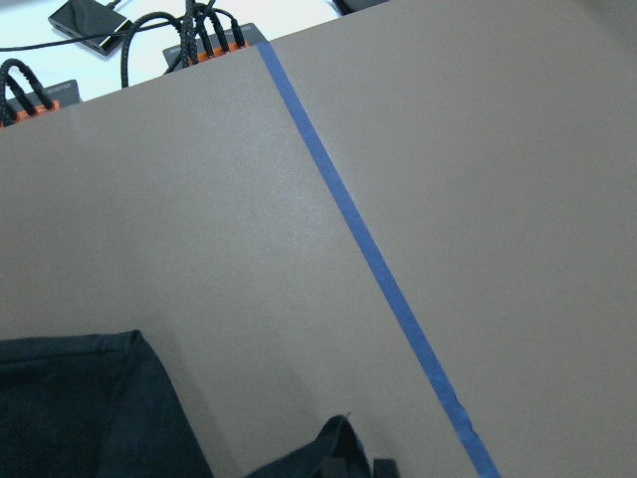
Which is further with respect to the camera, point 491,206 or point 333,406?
point 491,206

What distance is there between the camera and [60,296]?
0.257m

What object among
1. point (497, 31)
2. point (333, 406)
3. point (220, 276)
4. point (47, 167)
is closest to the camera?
point (333, 406)

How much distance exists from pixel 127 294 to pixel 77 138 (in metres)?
0.114

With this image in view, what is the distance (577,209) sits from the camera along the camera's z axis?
11.66 inches

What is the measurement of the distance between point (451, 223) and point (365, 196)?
5.6 cm

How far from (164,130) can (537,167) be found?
0.249m

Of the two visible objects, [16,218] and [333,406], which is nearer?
[333,406]

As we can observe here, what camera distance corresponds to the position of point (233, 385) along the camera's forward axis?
24.4cm

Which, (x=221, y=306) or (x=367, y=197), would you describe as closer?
(x=221, y=306)

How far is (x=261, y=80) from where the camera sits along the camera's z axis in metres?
0.324

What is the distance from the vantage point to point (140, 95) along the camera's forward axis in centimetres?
31.3

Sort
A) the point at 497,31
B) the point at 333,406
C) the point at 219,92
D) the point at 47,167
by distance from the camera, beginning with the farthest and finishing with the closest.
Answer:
the point at 497,31 → the point at 219,92 → the point at 47,167 → the point at 333,406

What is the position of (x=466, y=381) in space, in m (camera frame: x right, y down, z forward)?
(0.080, 0.079, 0.251)

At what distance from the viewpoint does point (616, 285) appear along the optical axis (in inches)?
10.91

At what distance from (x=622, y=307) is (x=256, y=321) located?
0.215 meters

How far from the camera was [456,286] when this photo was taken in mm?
272

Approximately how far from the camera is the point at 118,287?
0.261 m

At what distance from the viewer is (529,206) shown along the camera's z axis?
295 mm

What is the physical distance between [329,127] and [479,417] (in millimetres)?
198

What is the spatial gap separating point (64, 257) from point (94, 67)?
0.251 meters

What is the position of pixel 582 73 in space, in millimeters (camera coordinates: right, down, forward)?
(196, -122, 342)

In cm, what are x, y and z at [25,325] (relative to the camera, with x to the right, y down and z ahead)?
(-16.0, 4.8, 25.0)
